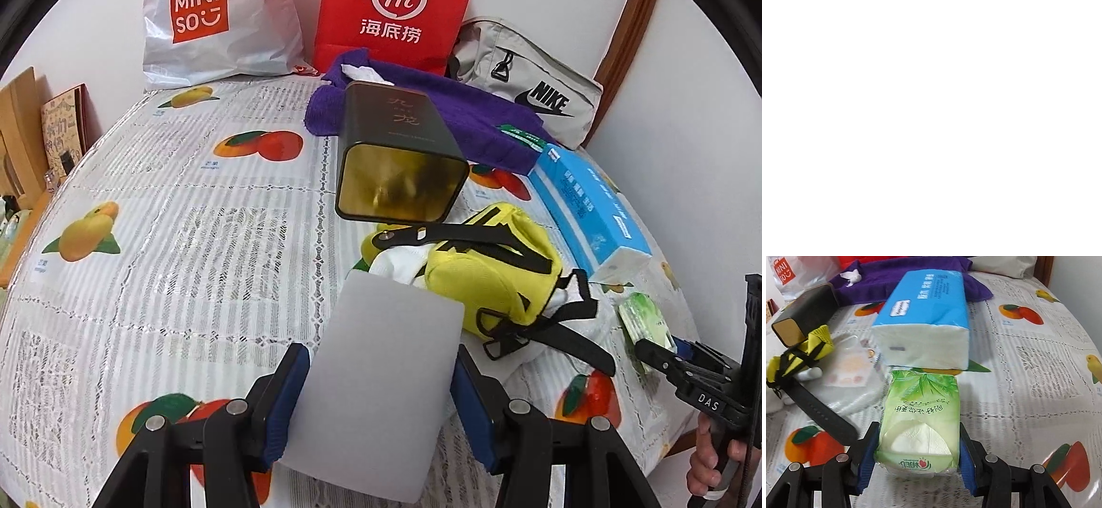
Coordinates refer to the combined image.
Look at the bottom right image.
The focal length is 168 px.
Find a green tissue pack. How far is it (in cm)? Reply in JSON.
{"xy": [920, 416], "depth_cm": 10.4}
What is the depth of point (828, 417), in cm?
14.3
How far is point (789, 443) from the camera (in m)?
0.137
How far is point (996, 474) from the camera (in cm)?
6.4
